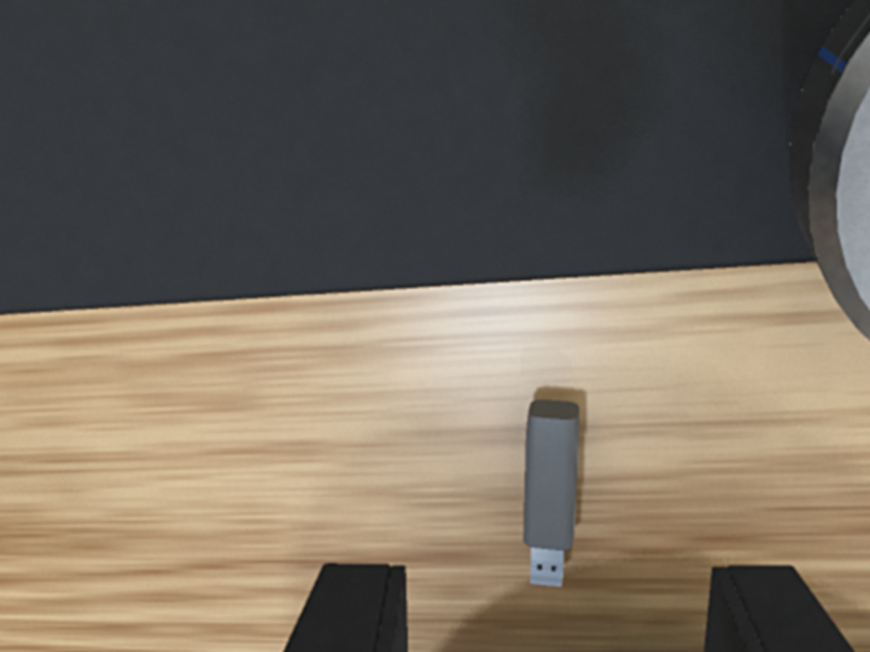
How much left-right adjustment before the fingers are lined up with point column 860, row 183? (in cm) right: 5.3 centimeters
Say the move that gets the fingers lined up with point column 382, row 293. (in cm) left: 3.5 centimeters / up: 1.9 centimeters
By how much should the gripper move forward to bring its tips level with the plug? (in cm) 8.8 centimeters
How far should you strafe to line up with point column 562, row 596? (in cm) right: 1.0 centimeters
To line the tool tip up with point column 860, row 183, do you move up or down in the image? up
